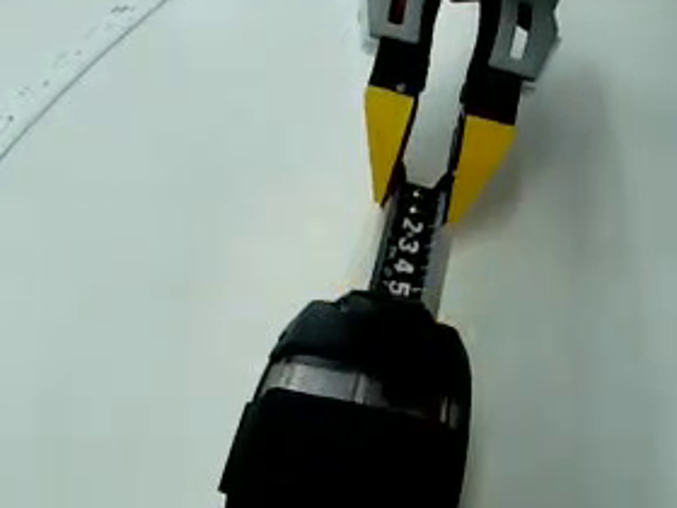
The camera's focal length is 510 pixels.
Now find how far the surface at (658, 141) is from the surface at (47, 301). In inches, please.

Just about 14.2 inches.

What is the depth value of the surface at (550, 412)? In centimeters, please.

About 17.4 centimeters from the camera.

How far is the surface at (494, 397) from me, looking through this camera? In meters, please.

Its depth is about 0.179 meters.

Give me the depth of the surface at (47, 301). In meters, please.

Depth: 0.207 meters.

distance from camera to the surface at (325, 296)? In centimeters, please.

I'd say 20.8 centimeters.

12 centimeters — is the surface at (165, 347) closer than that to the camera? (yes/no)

No

